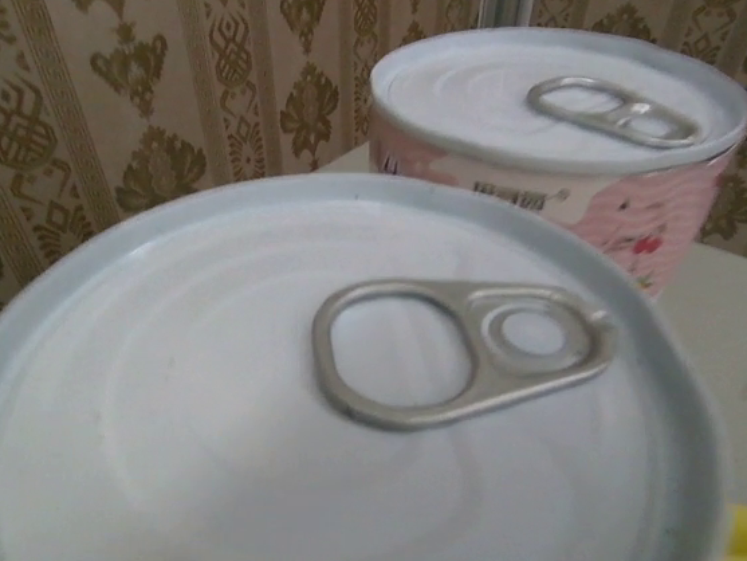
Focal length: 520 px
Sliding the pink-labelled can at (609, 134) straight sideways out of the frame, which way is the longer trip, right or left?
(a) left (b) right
a
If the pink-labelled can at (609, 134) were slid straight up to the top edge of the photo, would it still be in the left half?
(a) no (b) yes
a
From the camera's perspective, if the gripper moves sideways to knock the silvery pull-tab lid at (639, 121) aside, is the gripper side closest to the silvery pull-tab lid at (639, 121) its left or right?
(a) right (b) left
a
